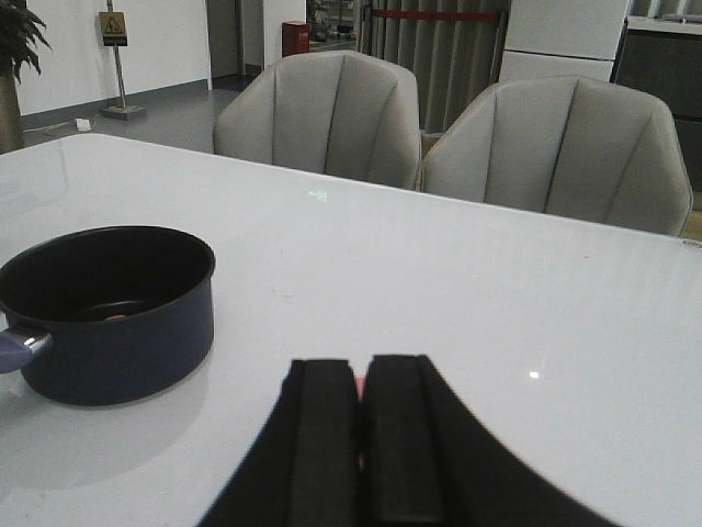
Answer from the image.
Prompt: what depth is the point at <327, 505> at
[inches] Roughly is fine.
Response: 3 in

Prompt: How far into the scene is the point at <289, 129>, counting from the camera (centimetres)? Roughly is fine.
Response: 125 cm

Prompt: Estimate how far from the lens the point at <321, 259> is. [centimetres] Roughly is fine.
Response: 68 cm

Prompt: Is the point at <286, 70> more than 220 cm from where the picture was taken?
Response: nope

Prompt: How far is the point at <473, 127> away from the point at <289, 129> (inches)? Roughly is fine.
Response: 17 in

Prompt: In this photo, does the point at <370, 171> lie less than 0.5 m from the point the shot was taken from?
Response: nope

